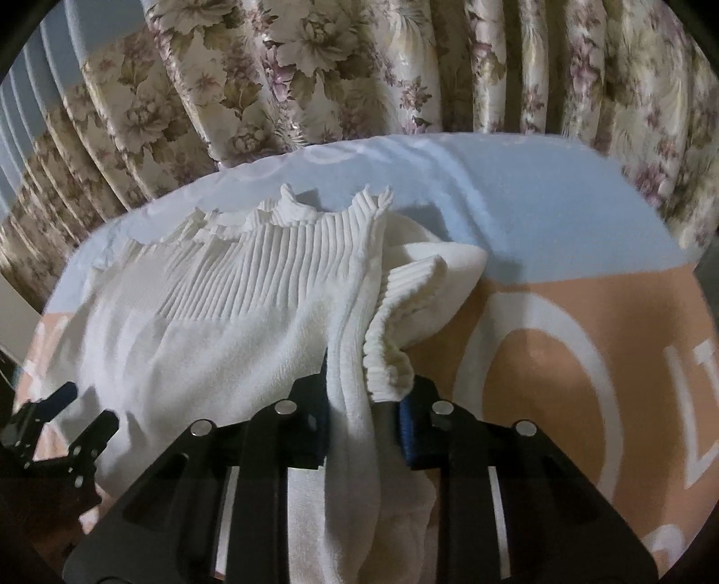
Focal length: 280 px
Query: What is the depth value of the point at [348, 460]?
A) 51.5 centimetres
B) 13.8 centimetres
C) 26.7 centimetres
D) 7.1 centimetres
Result: D)
Query: Depth to the point at [408, 406], please.
A) 15.9 centimetres
B) 7.8 centimetres
C) 32.3 centimetres
D) 3.8 centimetres
Result: B)
Query: What is the depth value of the point at [565, 264]?
A) 15.6 centimetres
B) 25.9 centimetres
Result: A)
Query: Determine whether the point at [548, 137] is positioned farther from the camera than the point at [188, 417].
A) Yes
B) No
Result: A)
